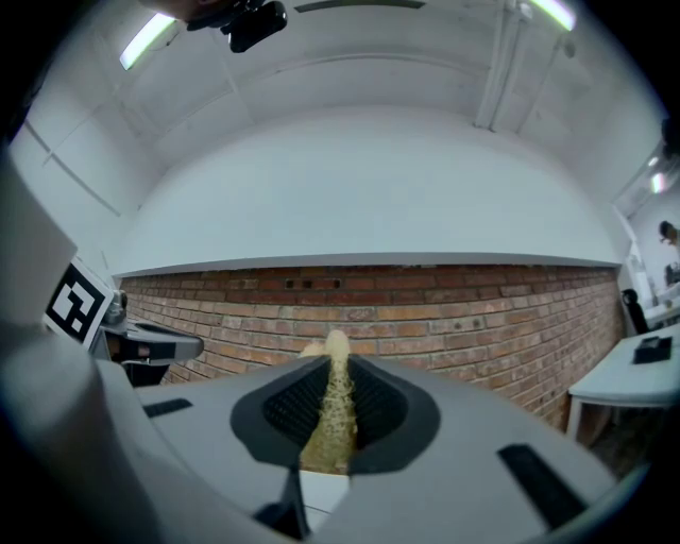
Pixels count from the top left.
Point (207, 276) appears at a camera distance of 70.1 cm.
Point (394, 290) appears at a camera distance of 57.8 cm.
The picture puts point (395, 295) at a depth of 57.0 cm.
